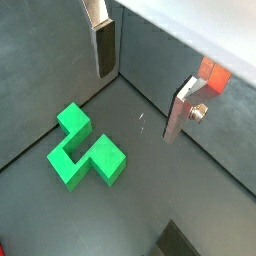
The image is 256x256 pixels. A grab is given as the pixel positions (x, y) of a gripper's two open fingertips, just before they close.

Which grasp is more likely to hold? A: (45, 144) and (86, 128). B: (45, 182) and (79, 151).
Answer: B

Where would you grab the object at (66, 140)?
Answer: [[55, 182], [76, 159]]

